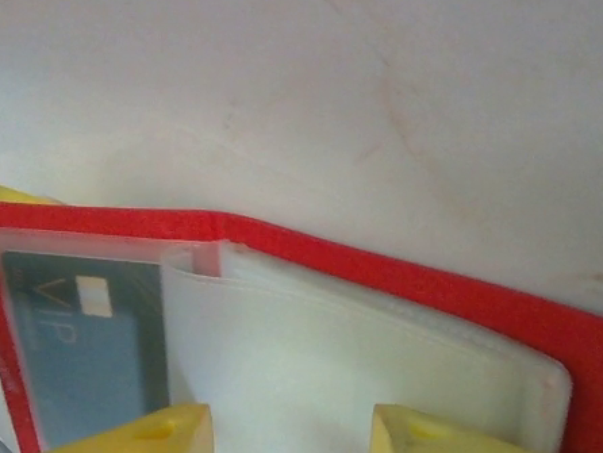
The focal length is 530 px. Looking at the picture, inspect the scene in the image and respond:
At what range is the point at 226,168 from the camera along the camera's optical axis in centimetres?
11.8

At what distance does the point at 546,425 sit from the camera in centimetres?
8.1

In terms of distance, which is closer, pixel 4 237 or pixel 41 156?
pixel 4 237

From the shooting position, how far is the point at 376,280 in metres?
0.10

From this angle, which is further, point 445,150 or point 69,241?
point 69,241

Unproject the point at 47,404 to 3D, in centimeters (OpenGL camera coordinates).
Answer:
(-7.3, -5.1, -14.8)

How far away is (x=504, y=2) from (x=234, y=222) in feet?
0.22

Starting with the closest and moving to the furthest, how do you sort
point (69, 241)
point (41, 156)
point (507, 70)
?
point (507, 70) < point (69, 241) < point (41, 156)

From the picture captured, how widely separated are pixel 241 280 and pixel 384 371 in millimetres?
36

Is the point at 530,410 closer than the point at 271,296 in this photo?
Yes

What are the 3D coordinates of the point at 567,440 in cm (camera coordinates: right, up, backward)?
(4.2, -3.4, -8.3)

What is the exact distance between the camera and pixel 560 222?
77 millimetres

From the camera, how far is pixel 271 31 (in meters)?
0.10

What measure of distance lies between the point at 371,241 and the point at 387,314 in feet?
0.04

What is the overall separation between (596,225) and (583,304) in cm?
1.2

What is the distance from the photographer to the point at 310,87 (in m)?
0.10

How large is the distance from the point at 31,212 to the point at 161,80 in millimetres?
46

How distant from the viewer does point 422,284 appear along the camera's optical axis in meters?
0.09

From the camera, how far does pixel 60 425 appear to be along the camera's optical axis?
150 millimetres

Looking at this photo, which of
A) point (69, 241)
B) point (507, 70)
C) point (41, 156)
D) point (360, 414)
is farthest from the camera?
point (41, 156)

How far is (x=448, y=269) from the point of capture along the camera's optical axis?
0.09 meters

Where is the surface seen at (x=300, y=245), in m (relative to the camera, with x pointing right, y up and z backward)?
(0.000, -0.004, -0.108)

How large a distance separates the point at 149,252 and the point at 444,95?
0.07 m
